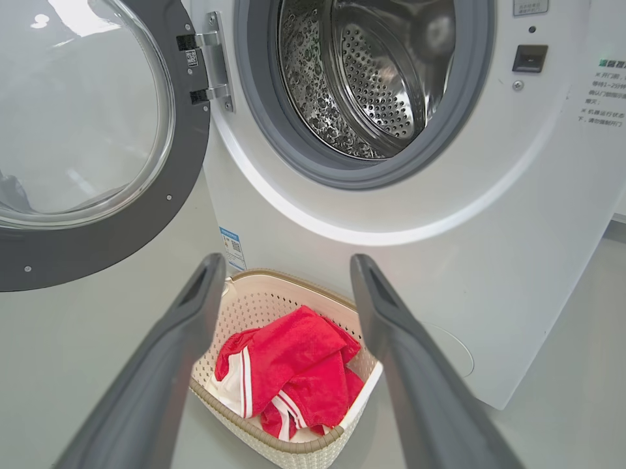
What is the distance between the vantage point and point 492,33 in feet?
0.999

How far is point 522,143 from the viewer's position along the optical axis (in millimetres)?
321

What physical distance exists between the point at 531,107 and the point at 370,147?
0.177 metres

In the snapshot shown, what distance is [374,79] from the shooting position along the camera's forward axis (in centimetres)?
40.3

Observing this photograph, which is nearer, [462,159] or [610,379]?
[462,159]

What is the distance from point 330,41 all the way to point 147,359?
442 millimetres

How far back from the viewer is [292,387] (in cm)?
45.3

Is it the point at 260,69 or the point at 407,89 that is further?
the point at 260,69

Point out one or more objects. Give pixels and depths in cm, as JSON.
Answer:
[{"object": "drum", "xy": [373, 78], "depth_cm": 40.3}]

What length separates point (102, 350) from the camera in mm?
595

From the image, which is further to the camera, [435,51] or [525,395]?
[525,395]

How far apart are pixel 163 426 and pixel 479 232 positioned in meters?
0.371

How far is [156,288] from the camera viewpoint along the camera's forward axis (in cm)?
76.1

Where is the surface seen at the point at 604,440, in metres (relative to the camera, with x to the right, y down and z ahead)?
(0.401, 0.283, 0.440)

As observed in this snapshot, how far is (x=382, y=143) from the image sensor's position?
0.427 m

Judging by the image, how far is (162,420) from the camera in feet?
0.206

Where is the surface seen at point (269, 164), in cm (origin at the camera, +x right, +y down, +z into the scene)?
(-7.3, -11.4, 52.3)

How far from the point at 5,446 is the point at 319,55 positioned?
0.761m
